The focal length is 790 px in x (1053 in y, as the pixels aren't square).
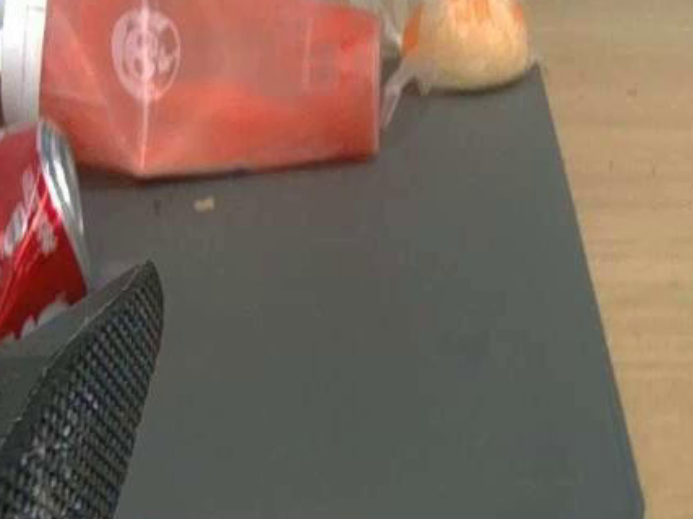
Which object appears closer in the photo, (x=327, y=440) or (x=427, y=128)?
(x=327, y=440)

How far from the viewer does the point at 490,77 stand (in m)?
0.474

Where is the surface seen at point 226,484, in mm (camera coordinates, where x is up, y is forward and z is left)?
(-49, 231, 34)

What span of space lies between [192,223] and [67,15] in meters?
0.096

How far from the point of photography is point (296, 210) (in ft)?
1.205

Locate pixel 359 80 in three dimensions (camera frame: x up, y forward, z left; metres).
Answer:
(0.065, 0.390, -0.007)

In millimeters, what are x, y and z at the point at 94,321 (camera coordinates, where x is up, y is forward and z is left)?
(-6, 105, 32)

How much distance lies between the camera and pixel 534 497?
8.59 inches

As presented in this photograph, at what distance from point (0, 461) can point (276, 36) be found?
0.320 m

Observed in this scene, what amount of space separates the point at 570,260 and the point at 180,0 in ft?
0.685

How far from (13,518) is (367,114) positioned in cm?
32.3

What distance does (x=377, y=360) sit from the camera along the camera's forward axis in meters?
0.273

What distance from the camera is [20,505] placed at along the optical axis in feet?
0.285

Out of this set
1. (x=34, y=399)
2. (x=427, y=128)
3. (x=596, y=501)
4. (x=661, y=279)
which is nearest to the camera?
(x=34, y=399)

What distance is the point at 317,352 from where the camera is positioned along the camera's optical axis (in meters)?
0.278

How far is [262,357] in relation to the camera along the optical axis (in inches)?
10.96

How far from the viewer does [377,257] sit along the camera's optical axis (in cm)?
32.8

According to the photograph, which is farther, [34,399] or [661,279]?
[661,279]

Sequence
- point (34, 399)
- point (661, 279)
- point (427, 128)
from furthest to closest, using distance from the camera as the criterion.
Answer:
point (427, 128), point (661, 279), point (34, 399)

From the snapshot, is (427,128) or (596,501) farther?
(427,128)

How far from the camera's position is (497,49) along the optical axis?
1.542 ft

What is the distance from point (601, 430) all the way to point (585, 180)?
0.539 ft

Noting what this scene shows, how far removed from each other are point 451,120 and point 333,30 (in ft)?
0.290
